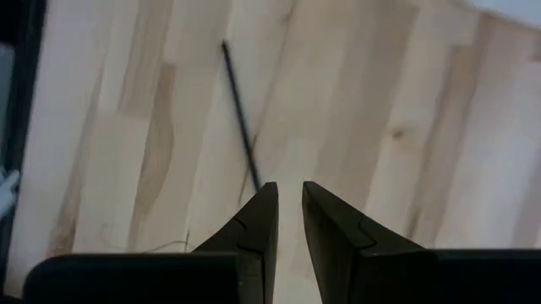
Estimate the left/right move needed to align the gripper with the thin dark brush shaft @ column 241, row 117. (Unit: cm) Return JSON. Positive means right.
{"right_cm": -3.3}
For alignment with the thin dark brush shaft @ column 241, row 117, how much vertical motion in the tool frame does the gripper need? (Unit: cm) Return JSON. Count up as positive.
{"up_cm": 0.5}
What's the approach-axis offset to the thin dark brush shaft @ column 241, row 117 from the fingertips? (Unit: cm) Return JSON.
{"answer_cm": 11.8}
